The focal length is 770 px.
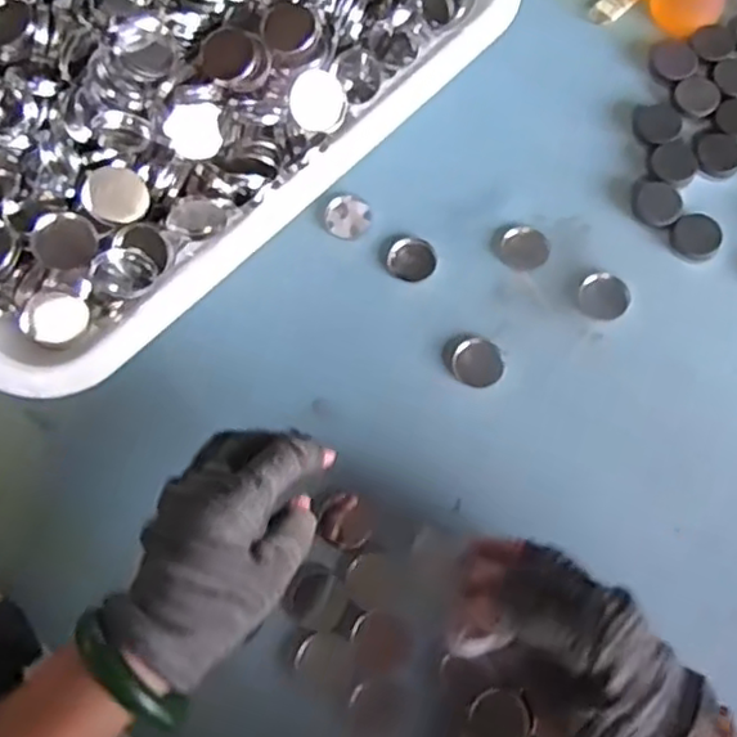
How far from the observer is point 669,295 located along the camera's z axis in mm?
508

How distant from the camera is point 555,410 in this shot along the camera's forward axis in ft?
1.64

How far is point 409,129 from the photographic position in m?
0.57

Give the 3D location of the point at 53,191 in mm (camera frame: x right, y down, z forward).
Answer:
(-182, -108, 476)

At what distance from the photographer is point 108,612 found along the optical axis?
0.40 meters

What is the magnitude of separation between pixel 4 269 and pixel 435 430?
0.27m

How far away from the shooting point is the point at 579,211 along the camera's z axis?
0.54m

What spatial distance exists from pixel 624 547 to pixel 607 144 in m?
0.29

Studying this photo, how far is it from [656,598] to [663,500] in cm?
6.0

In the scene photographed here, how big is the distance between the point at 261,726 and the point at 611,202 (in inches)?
16.10

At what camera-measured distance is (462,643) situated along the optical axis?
403 mm

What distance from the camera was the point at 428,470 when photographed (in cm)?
50.0

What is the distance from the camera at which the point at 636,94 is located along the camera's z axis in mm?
557

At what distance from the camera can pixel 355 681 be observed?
0.47 metres

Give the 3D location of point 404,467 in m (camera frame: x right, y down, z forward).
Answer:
(0.029, 0.062, 0.503)

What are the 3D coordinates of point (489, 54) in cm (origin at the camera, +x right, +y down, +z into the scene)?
(10.0, -24.8, 58.4)
